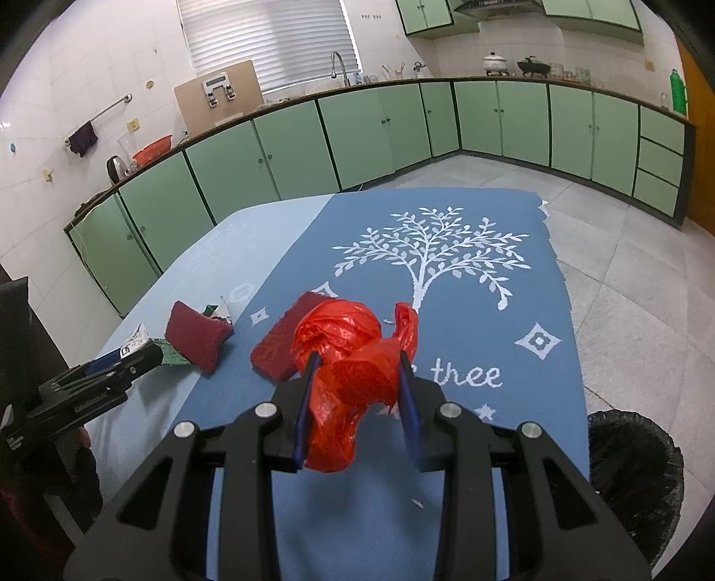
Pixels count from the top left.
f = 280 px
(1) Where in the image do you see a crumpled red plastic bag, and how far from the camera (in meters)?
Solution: x=353, y=358, 0.100 m
